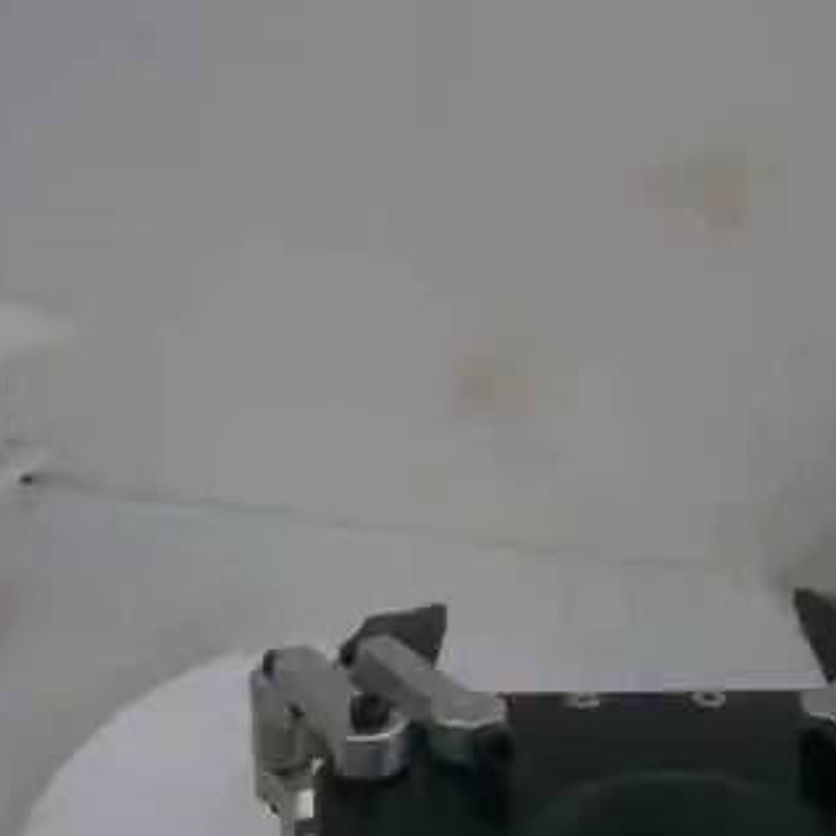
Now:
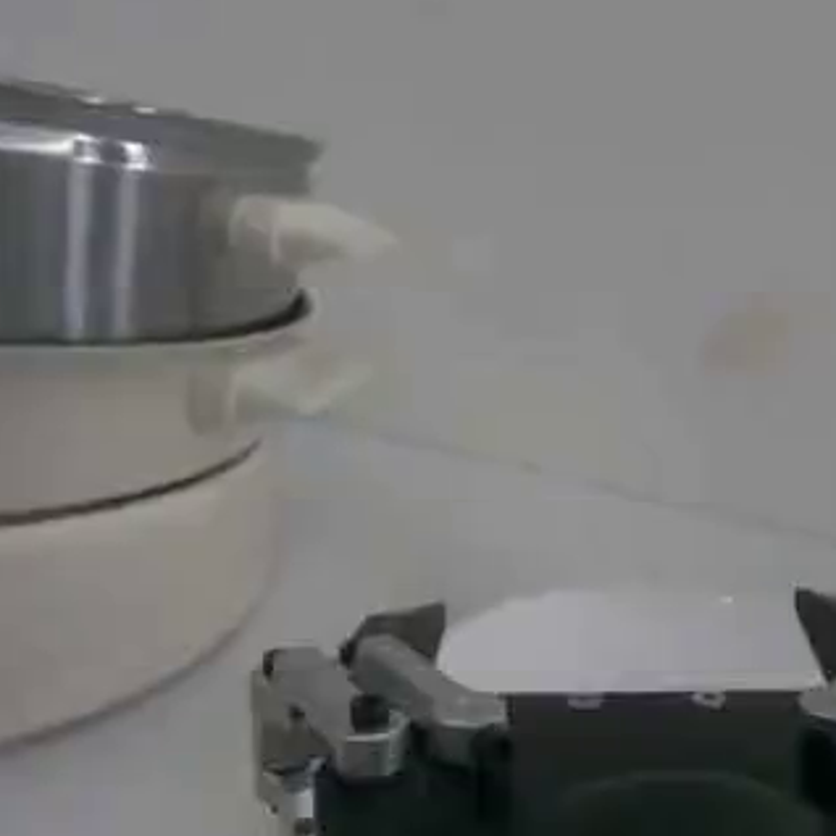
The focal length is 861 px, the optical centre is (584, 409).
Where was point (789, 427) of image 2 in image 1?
[540, 453]
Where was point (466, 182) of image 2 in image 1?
[210, 241]
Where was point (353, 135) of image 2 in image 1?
[93, 199]
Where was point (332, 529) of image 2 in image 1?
[72, 595]
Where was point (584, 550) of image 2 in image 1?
[336, 589]
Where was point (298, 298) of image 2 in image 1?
out of view
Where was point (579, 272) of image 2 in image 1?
[328, 321]
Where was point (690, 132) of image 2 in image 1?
[420, 187]
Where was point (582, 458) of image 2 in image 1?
[349, 497]
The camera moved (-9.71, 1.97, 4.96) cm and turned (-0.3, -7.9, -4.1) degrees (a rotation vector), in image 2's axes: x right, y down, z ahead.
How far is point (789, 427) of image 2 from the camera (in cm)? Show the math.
In image 1: (540, 453)
Lens distortion: small
With the camera's turn undone = (540, 453) rotated by (0.3, 7.9, 4.1) degrees = (656, 450)
Disparity in x = 656 - 789 = -133 px
Pixels from centre = 656 - 584 = 72 px
Depth = (focal length * move right - pixels from centre * move ahead) / disparity = (861 * (-9.71) - 72 * 4.96) / (-133) = (-8360.31 - 357.12) / (-133) = -8717.43 / (-133) = 65.5 cm
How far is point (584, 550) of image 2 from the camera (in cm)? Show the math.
In image 1: (336, 589)
Lens distortion: small
With the camera's turn undone = (336, 589) rotated by (0.3, 7.9, 4.1) degrees = (449, 565)
Disparity in x = 449 - 584 = -135 px
Pixels from centre = 449 - 584 = -135 px
Depth = (focal length * move right - pixels from centre * move ahead) / disparity = (861 * (-9.71) - (-135) * 4.96) / (-135) = (-8360.31 - (-669.6)) / (-135) = -7690.71 / (-135) = 57.0 cm
